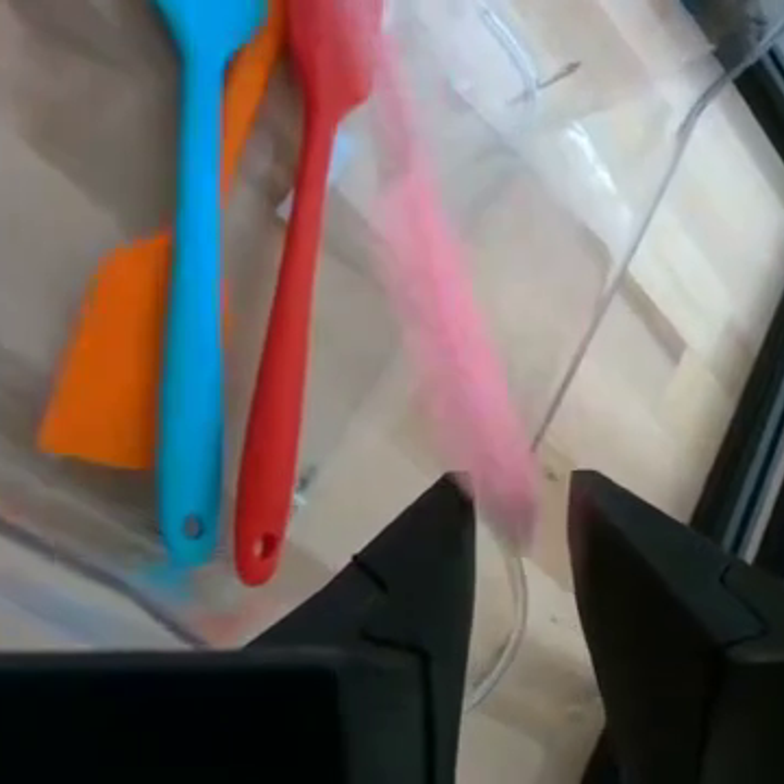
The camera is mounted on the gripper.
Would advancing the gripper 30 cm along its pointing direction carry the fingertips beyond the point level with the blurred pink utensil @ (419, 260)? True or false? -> True.
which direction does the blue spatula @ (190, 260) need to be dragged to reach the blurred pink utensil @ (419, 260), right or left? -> right
